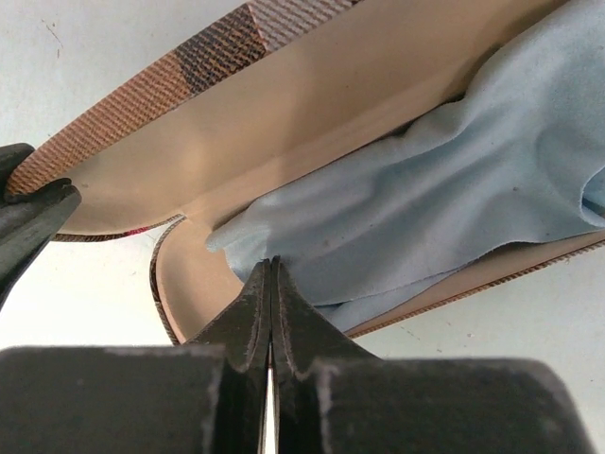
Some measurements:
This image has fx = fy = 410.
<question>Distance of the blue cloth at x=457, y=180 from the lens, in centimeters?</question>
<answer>13.0 centimeters</answer>
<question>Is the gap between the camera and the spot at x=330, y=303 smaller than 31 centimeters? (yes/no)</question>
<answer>Yes</answer>
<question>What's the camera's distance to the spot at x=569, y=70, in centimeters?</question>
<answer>11.4 centimeters</answer>
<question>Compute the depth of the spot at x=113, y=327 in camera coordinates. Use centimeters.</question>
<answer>17.6 centimeters</answer>
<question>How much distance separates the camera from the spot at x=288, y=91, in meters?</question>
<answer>0.103 meters</answer>
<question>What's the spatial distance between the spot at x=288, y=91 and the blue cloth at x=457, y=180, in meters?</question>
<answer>0.062 meters</answer>
